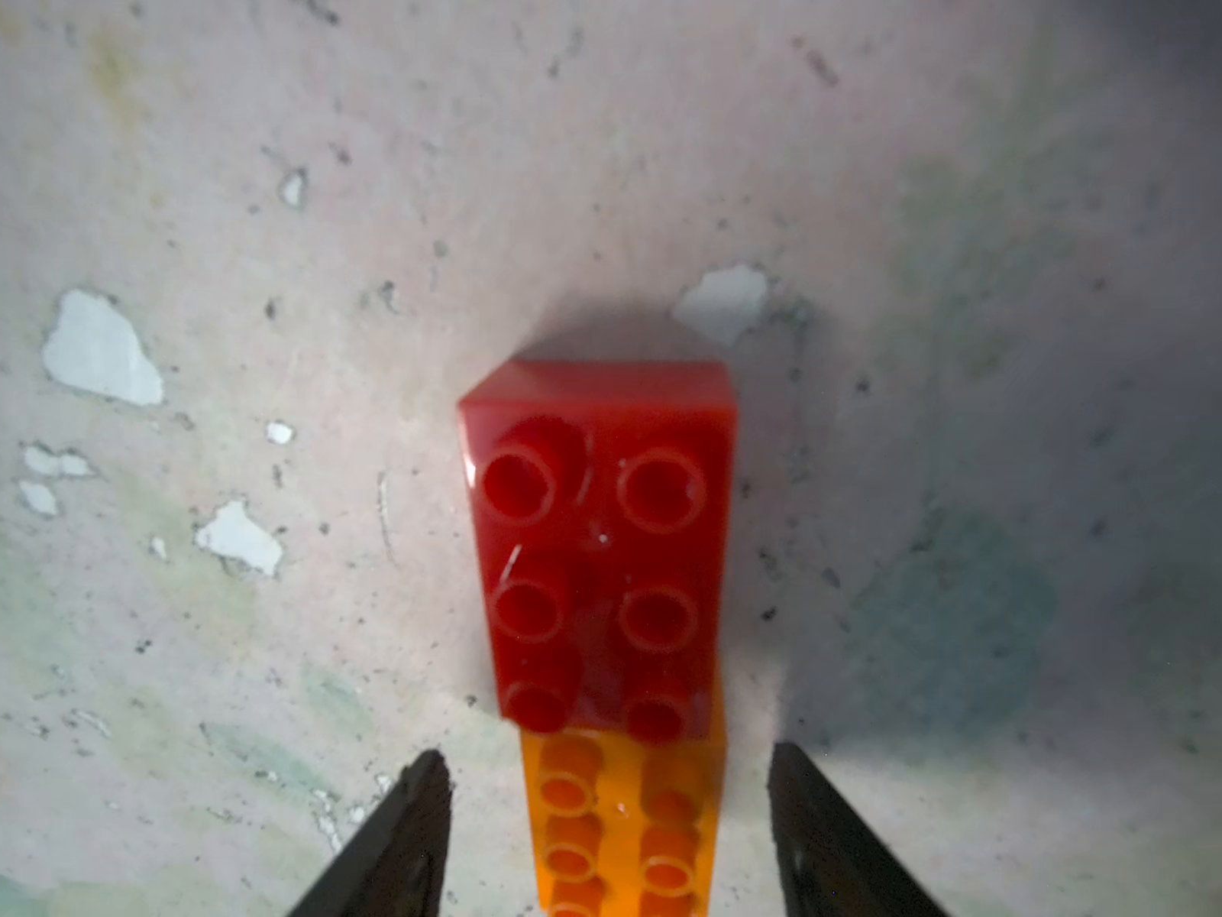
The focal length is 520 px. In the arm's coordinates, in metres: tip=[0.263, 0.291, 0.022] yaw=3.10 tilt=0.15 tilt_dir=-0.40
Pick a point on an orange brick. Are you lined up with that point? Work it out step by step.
Orange brick: at (618, 826)
Where the gripper would land: (598, 767)
Offset right in the image ~ 0.005 m
Offset up in the image ~ 0.000 m
Image right, in the arm's axes = (cos(yaw), sin(yaw)) = (cos(3.10), sin(3.10)) = (-0.999, 0.042)
Image up, in the arm's axes = (-sin(yaw), cos(yaw)) = (-0.042, -0.999)
Move = offset right * image right + offset up * image up = 0.005 * (-0.999, 0.042) + 0.000 * (-0.042, -0.999) = (-0.005, 0.000) m
Target = tip + move = (0.263, 0.291) + (-0.005, 0.000) = (0.258, 0.291) m
Length of the move = sqrt((-0.005)**2 + 0.000**2) = 0.005 m
Lined up (within 0.02 m)? 0.005 < 0.02, so yes
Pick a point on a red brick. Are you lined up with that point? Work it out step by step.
Red brick: at (601, 539)
Where the gripper would land: (598, 767)
Offset right in the image ~ 0.002 m
Offset up in the image ~ 0.051 m
Image right, in the arm's axes = (cos(yaw), sin(yaw)) = (cos(3.10), sin(3.10)) = (-0.999, 0.042)
Image up, in the arm's axes = (-sin(yaw), cos(yaw)) = (-0.042, -0.999)
Move = offset right * image right + offset up * image up = 0.002 * (-0.999, 0.042) + 0.051 * (-0.042, -0.999) = (-0.004, -0.051) m
Target = tip + move = (0.263, 0.291) + (-0.004, -0.051) = (0.259, 0.240) m
Length of the move = sqrt((-0.004)**2 + (-0.051)**2) = 0.051 m
Lined up (within 0.02 m)? 0.051 >= 0.02, so no
